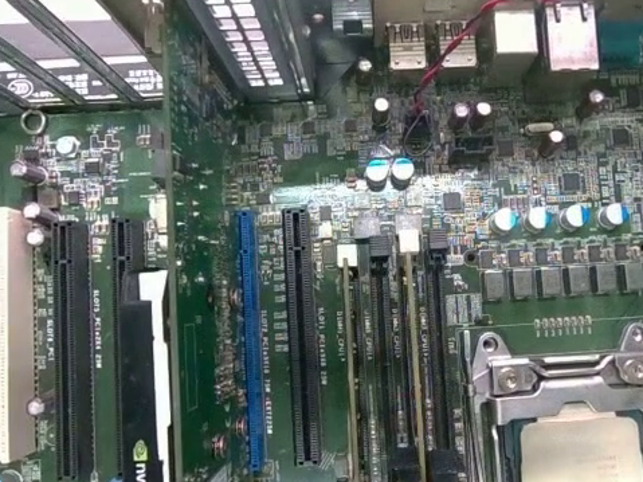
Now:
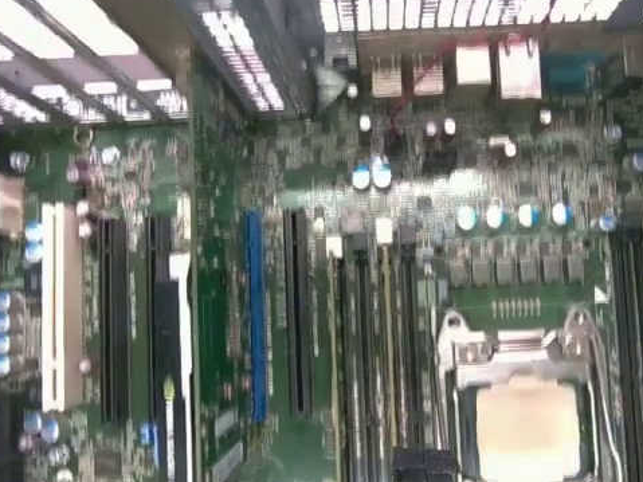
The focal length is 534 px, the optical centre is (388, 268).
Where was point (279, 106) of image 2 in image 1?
[277, 80]
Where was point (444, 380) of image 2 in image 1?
[481, 414]
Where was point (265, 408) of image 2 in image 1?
[263, 452]
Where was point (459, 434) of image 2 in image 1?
[500, 478]
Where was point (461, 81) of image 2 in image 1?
[500, 50]
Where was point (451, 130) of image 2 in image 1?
[486, 112]
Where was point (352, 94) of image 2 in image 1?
[364, 69]
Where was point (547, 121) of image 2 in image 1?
[598, 101]
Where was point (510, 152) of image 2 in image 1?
[556, 138]
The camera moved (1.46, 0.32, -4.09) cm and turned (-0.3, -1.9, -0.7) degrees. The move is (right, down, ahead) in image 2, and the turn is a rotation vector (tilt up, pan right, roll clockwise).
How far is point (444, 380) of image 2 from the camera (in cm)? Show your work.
Same point in image 1: (481, 414)
Lens distortion: small
With the camera's turn undone = (481, 414) rotated by (0.3, 1.9, 0.7) degrees = (497, 413)
Disparity in x = 497 - 444 = 53 px
Pixels from centre = 497 - 388 = 109 px
Depth = (focal length × move right - pixels from centre × move ahead) / disparity = (534 × 1.46 - 109 × (-4.09)) / 53 = (779.64 - (-445.81)) / 53 = 1225.45 / 53 = 23.1 cm
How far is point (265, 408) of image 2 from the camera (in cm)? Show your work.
Same point in image 1: (263, 452)
Lens distortion: small
With the camera's turn undone = (263, 452) rotated by (0.3, 1.9, 0.7) degrees = (280, 446)
Disparity in y = 446 - 408 = 38 px
Pixels from centre = 446 - 268 = 178 px
Depth = (focal length × move down - pixels from centre × move ahead) / disparity = (534 × 0.32 - 178 × (-4.09)) / 38 = (170.88 - (-728.02)) / 38 = 898.9 / 38 = 23.7 cm
